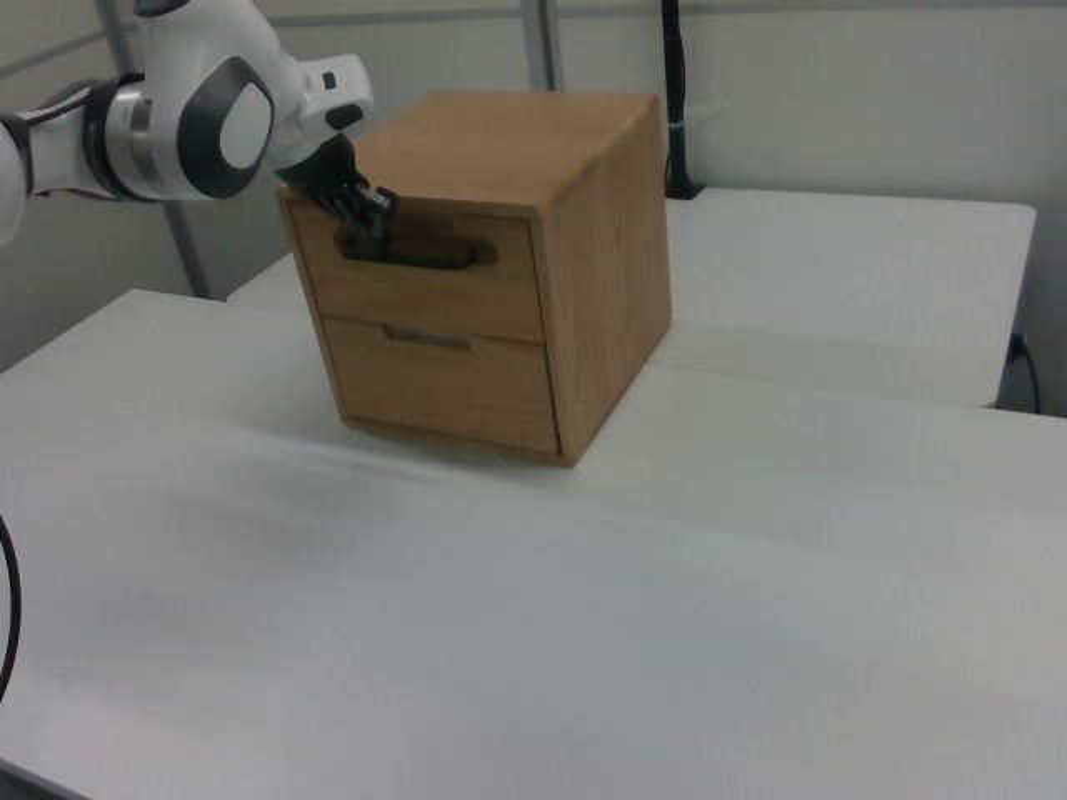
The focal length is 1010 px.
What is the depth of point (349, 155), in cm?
96.3
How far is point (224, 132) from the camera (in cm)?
78.8
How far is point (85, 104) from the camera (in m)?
0.81
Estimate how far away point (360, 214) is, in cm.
102.8
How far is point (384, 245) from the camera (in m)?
1.09
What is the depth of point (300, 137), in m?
0.90
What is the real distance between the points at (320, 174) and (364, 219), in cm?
9.7
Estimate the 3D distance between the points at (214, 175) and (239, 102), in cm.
6.1
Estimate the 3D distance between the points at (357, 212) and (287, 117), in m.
0.16
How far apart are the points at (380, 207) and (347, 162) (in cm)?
5.4
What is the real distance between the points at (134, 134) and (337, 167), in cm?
20.8
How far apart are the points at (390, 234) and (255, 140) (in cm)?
27.2
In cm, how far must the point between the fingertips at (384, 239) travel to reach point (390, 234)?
1.9
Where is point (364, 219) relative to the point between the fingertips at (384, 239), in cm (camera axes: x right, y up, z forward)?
-1.2, 1.1, -6.0
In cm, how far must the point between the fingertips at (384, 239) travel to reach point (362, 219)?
6.5
